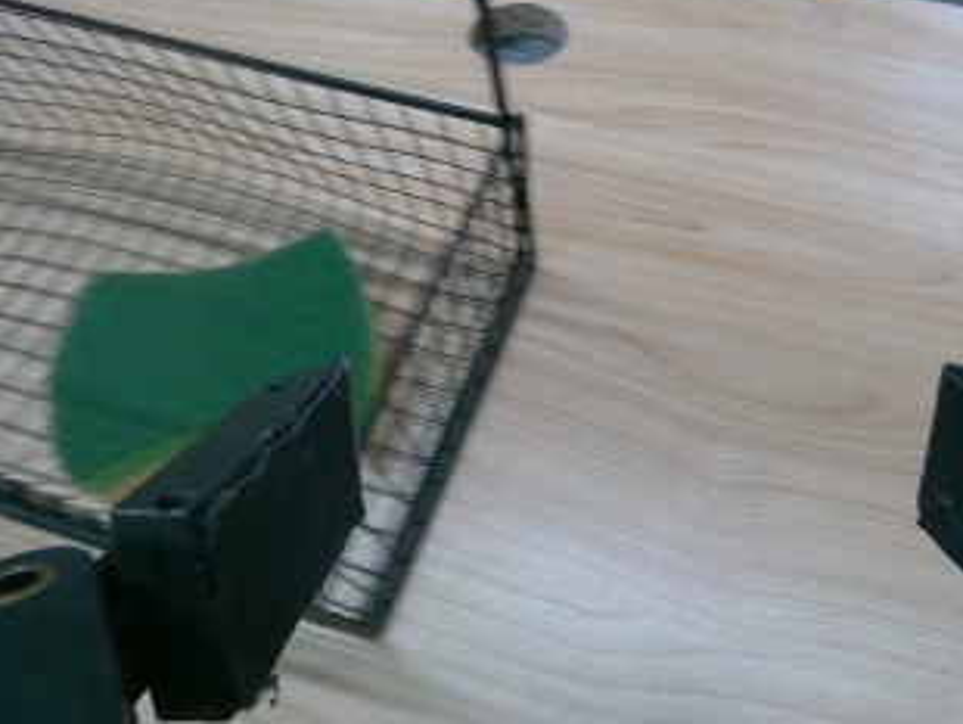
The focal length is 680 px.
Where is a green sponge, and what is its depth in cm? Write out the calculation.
Pixel: (181, 340)
Endpoints: (54, 404), (365, 306)
Size in the image = √((365 - 54)² + (404 - 306)²) = 326 px
Physical size ≈ 11.2 cm
Distance = focal length × physical size / size in the image = 680 × 11.2 / 326 = 23.4 cm
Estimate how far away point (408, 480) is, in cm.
22.2
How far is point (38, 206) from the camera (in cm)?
28.1
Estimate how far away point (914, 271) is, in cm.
26.2
